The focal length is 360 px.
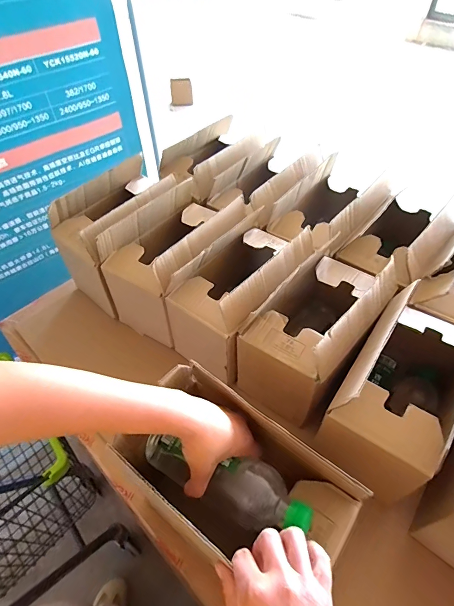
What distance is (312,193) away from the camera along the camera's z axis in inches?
29.87

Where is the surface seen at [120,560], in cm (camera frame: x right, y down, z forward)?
(-31.8, 77.1, 108.9)

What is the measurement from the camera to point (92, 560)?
3.514ft

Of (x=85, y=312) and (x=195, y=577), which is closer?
(x=195, y=577)

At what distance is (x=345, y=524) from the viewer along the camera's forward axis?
0.37 meters

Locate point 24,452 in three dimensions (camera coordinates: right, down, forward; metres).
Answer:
(-0.496, 0.367, 0.891)

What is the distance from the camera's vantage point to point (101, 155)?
3.186 ft

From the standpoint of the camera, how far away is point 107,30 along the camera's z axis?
0.81 metres

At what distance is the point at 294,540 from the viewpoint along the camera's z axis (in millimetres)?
294

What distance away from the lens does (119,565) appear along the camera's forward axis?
3.557ft

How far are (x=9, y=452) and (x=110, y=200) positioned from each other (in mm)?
672

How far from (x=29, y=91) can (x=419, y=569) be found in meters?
1.11

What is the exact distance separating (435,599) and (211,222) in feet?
2.02

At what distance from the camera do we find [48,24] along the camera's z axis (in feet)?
2.48

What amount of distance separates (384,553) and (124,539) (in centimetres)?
81.9

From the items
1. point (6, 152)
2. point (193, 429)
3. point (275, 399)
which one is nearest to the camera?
point (193, 429)

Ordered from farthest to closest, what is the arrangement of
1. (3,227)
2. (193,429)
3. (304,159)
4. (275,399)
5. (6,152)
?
(3,227)
(6,152)
(304,159)
(275,399)
(193,429)

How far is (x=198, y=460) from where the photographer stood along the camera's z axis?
34.8cm

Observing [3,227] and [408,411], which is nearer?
[408,411]

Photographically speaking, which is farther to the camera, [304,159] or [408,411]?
[304,159]

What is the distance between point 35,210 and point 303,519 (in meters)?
0.94

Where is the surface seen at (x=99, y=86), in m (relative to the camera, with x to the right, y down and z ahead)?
(-0.303, -0.516, 0.866)

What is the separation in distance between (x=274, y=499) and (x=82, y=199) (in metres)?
0.58
